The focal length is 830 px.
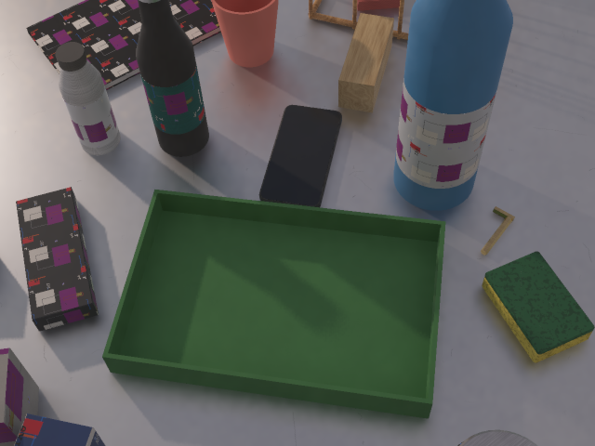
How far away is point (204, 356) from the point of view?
801 mm

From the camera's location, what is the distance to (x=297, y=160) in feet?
3.042

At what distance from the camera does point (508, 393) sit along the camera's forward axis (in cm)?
77.5

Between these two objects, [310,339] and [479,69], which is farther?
[310,339]

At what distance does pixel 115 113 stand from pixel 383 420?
1.597ft

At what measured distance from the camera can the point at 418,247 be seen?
0.864 metres

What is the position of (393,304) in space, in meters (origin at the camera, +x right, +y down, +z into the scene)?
(0.096, 0.081, 0.827)

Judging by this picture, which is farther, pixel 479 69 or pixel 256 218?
pixel 256 218

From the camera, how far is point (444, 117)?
2.524ft

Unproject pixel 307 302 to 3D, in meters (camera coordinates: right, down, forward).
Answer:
(0.010, 0.080, 0.831)

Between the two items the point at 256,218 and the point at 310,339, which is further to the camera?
the point at 256,218

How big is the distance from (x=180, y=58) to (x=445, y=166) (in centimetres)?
28.8

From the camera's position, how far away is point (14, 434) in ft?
2.297

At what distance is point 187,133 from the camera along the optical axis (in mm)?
915

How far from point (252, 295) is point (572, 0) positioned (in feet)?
1.912

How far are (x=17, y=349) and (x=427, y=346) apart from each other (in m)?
0.405

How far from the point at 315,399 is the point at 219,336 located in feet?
0.379

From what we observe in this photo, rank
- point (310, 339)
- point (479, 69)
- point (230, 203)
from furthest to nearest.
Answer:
point (230, 203) → point (310, 339) → point (479, 69)

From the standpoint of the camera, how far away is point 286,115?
965 millimetres

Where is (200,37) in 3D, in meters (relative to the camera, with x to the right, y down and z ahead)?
(-0.124, -0.236, 1.046)

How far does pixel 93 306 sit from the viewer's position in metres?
0.817

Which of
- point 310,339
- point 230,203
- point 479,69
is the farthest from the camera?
point 230,203

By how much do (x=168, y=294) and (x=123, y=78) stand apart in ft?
1.038
